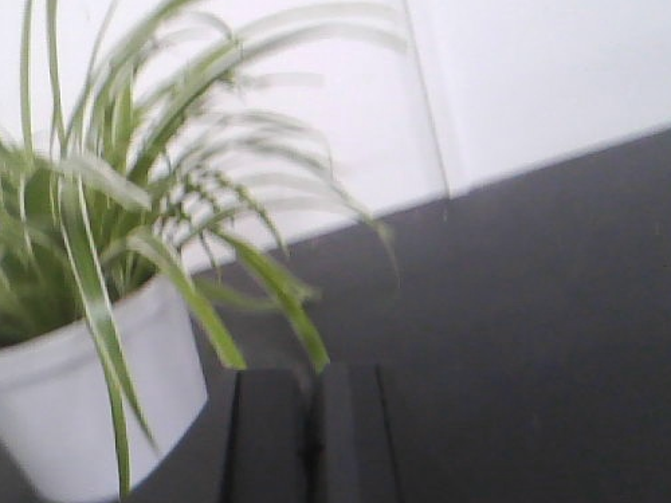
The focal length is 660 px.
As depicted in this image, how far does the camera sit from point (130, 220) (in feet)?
1.530

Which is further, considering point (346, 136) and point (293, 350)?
point (346, 136)

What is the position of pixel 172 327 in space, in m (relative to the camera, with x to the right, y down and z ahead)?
(-0.113, 0.053, 0.453)

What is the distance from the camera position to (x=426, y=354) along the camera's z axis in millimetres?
511

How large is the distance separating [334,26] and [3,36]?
0.383 meters

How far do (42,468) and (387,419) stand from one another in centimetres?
41.3

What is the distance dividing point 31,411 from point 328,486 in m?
0.385

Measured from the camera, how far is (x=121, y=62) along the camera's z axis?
0.516 metres

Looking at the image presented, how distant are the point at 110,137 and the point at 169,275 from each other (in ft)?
0.555

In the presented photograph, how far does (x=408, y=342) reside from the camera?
1.758 feet

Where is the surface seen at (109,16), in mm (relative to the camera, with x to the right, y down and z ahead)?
(-247, -257, 715)

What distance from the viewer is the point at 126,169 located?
47.1cm

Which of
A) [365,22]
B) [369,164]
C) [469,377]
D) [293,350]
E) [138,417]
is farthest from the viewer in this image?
[369,164]

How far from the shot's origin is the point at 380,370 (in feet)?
0.366

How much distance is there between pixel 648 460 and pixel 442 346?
18.0 centimetres

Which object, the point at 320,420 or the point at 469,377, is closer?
the point at 320,420

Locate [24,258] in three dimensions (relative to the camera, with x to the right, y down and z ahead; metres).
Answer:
(-0.190, 0.004, 0.398)

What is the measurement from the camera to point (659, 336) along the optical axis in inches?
18.07

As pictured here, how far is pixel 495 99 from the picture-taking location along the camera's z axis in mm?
826

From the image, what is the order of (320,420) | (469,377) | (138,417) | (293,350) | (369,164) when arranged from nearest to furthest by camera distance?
(320,420) → (138,417) → (469,377) → (293,350) → (369,164)

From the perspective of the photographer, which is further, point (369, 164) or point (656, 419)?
point (369, 164)

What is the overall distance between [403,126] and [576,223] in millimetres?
256

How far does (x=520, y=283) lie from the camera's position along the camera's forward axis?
580 millimetres
